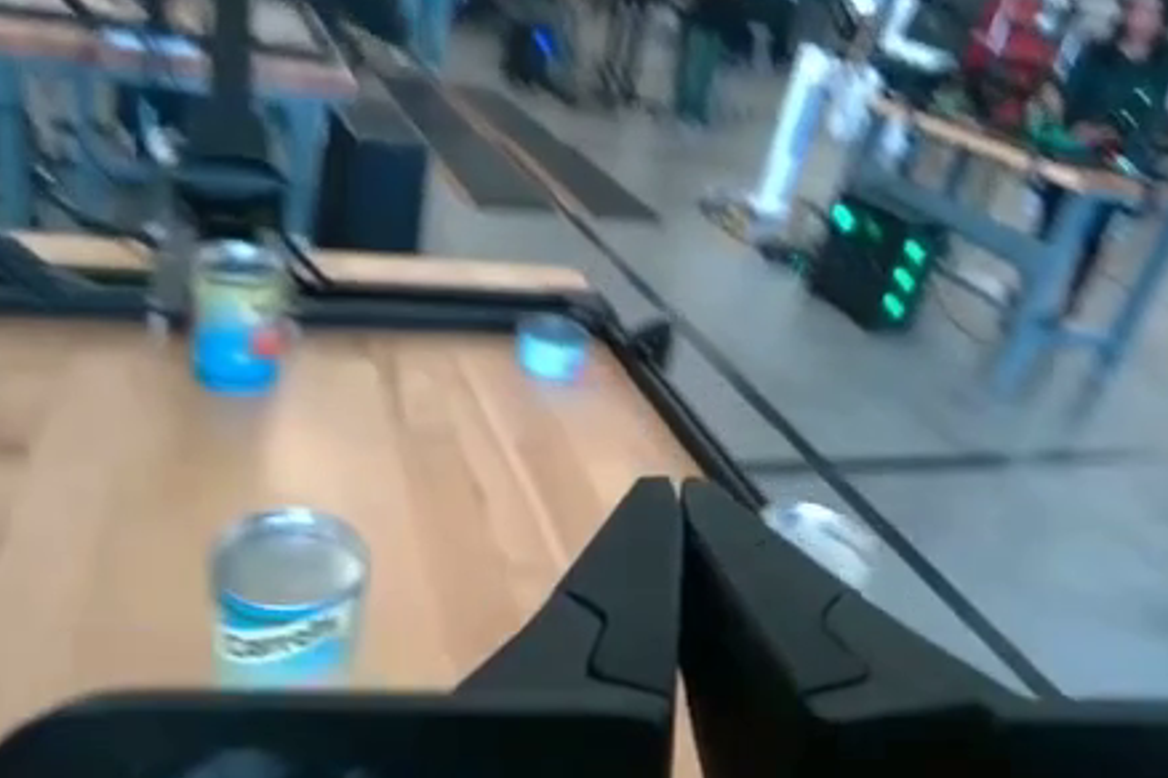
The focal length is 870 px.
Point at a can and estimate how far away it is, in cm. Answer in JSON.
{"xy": [292, 563], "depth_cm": 37.6}
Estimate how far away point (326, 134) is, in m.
2.43
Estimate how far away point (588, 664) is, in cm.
6.2
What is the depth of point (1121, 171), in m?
3.29
